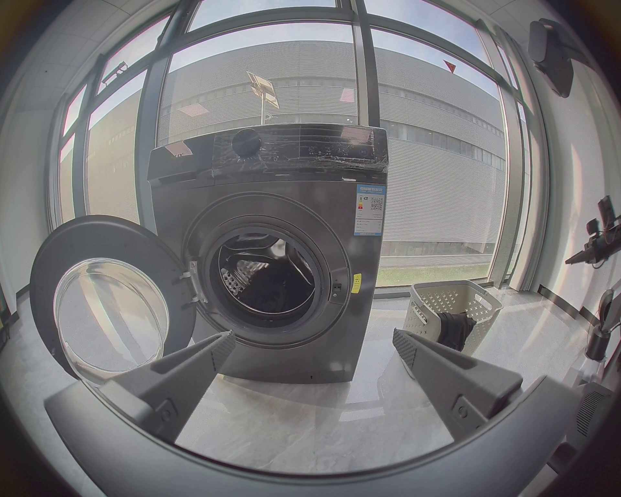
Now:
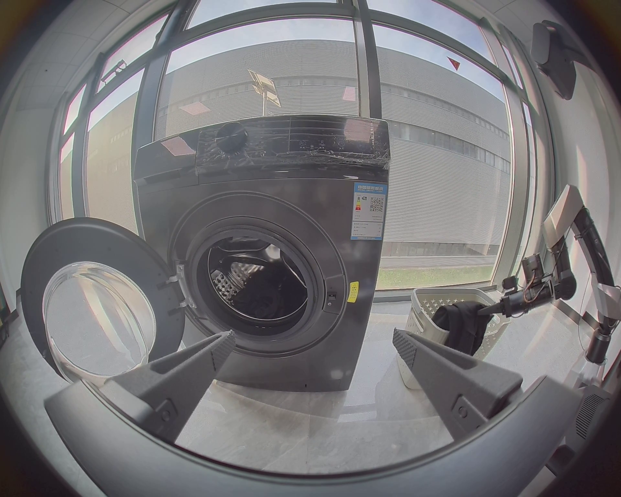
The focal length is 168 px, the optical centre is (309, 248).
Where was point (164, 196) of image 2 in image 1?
[179, 196]
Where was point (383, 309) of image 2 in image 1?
[383, 305]
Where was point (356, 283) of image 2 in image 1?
[359, 275]
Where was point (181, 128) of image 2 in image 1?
[181, 129]
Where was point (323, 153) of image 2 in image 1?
[330, 159]
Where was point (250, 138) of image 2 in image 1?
[263, 144]
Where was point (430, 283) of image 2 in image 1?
[428, 280]
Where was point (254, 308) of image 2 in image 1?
[262, 303]
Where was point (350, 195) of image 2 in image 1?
[353, 195]
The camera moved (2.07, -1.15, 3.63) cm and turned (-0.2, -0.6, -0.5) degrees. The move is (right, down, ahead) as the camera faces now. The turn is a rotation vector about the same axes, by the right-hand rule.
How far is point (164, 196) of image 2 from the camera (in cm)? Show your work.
Same point in image 1: (179, 196)
Lens distortion: too large to triangulate
Estimated depth ≈ 29.7 cm
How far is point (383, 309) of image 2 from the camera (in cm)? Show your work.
Same point in image 1: (383, 305)
Lens distortion: small
Without the rotation = (383, 305) rotated by (0.2, 0.6, 0.5) degrees = (385, 305)
Shift in y = 305 - 309 = -4 px, too small to triangulate
Estimated depth ≈ 100.6 cm
